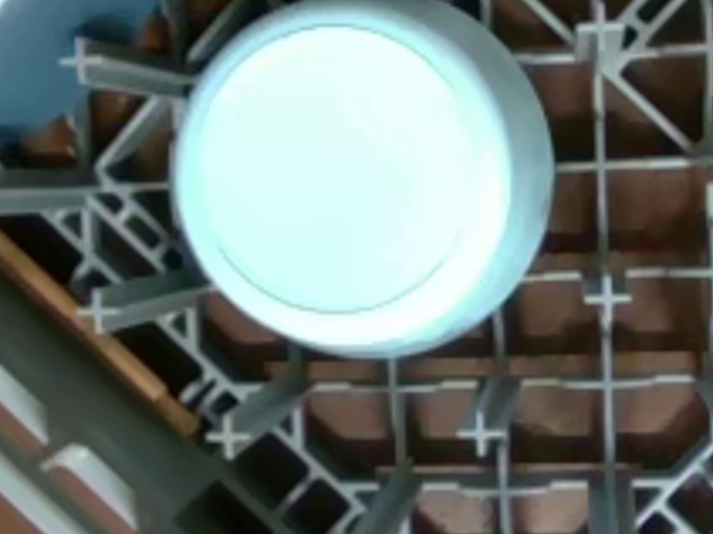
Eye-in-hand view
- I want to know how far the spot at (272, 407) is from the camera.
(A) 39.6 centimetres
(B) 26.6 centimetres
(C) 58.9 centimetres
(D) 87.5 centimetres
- (A)
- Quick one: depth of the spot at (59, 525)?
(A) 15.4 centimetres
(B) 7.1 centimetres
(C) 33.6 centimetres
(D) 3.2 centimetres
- (C)
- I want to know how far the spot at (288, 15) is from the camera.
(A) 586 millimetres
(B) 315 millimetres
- (B)
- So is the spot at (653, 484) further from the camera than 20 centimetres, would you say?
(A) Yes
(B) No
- (A)
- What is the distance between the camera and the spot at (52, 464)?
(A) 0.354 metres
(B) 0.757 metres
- (A)
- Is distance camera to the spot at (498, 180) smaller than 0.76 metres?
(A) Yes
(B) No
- (A)
